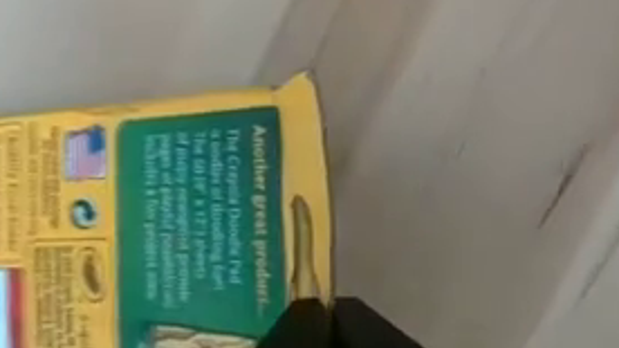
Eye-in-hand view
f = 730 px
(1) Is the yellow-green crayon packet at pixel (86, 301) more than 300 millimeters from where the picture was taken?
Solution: no
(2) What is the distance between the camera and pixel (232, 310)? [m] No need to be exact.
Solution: roughly 0.13 meters
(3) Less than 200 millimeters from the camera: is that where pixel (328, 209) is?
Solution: yes
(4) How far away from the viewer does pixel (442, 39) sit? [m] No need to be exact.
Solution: roughly 0.14 meters
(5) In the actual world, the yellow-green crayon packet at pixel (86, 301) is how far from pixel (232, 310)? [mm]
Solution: roughly 30 millimeters
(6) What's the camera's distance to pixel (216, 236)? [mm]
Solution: roughly 135 millimeters
